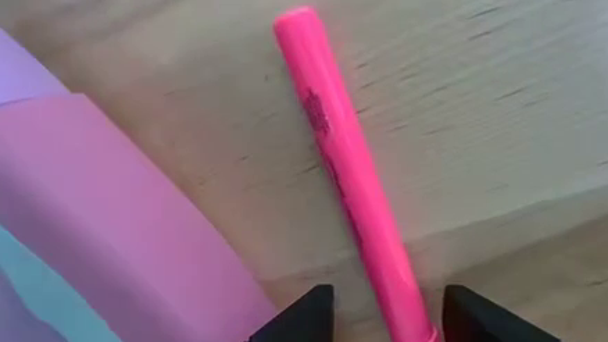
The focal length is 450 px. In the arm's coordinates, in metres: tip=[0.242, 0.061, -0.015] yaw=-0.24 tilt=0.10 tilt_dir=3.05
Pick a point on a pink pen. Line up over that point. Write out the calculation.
Pink pen: pixel (361, 205)
Going straight down, the gripper lands at: (396, 307)
Offset right in the image ≈ -0.008 m
Offset up in the image ≈ 0.026 m
Image right, in the arm's axes = (cos(yaw), sin(yaw)) = (cos(-0.24), sin(-0.24)) = (0.971, -0.238)
Image up, in the arm's axes = (-sin(yaw), cos(yaw)) = (0.238, 0.971)
Move = offset right * image right + offset up * image up = -0.008 * (0.971, -0.238) + 0.026 * (0.238, 0.971) = (-0.002, 0.027) m
Goal = tip + move = (0.242, 0.061) + (-0.002, 0.027) = (0.240, 0.088) m
Distance to move = sqrt((-0.002)^2 + 0.027^2) = 0.027 m
Lined up to begin with (within 0.02 m)? 0.027 >= 0.02, so no
